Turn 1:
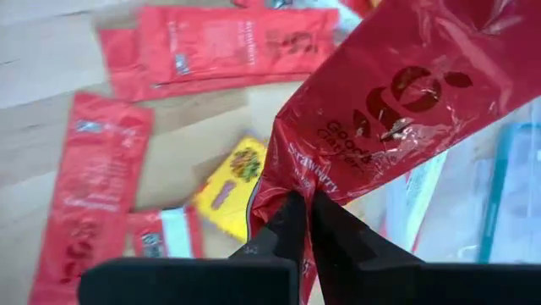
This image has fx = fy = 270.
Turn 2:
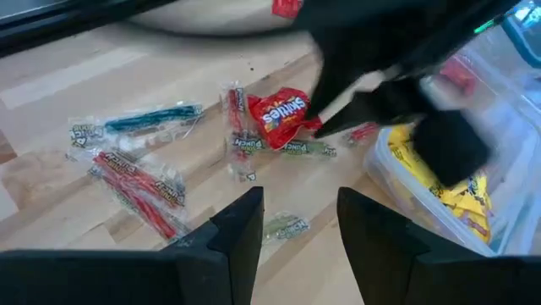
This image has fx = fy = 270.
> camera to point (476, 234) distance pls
Estimated at 31.5 centimeters.
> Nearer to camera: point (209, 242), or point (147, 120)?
Point (209, 242) is closer to the camera.
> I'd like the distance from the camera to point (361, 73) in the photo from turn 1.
I'd say 8.5 centimeters.
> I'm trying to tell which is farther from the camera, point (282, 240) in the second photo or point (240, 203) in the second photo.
I'd go with point (282, 240) in the second photo.
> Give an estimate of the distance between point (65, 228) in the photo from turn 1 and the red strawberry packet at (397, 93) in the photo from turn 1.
Close to 21.7 centimeters.
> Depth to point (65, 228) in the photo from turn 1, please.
Around 18.5 centimeters.
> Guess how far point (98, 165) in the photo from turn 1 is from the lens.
About 18.7 centimeters from the camera.
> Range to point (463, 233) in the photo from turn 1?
The depth is 31.6 centimeters.
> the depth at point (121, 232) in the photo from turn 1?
I'd estimate 19.7 centimeters.
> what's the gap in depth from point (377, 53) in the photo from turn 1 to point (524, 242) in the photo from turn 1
Around 26.4 centimeters deeper.
